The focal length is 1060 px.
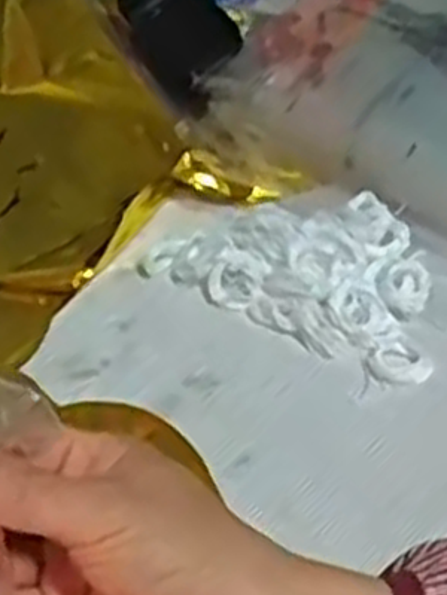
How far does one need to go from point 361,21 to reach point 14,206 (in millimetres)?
245

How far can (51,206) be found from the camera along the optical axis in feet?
2.087

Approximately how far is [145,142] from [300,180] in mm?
100

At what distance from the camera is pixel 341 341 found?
1.814 feet

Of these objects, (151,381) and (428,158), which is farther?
(428,158)

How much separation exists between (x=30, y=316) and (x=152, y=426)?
0.105 meters

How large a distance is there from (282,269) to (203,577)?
0.266 metres

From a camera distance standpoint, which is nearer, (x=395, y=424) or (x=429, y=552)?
(x=429, y=552)

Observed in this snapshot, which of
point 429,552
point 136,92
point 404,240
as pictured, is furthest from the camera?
point 136,92

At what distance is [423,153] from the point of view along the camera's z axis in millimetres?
601

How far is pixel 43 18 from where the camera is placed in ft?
2.309

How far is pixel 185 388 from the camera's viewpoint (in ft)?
1.779

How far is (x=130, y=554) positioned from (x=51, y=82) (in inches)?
17.53

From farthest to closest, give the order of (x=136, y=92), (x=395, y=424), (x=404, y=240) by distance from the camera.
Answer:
(x=136, y=92) → (x=404, y=240) → (x=395, y=424)

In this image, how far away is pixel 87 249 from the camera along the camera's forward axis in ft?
2.001

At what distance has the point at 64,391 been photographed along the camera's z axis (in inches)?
21.33

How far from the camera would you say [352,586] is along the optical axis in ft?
1.121

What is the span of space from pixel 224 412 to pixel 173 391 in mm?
29

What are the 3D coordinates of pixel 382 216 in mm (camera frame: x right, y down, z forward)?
(88, -45, 587)

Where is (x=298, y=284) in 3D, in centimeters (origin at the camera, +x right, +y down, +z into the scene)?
(4.0, -0.7, 56.6)

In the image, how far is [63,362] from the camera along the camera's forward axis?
21.84 inches

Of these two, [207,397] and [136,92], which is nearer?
[207,397]

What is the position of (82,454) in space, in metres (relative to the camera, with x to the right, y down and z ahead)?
(-0.047, 0.053, 0.358)
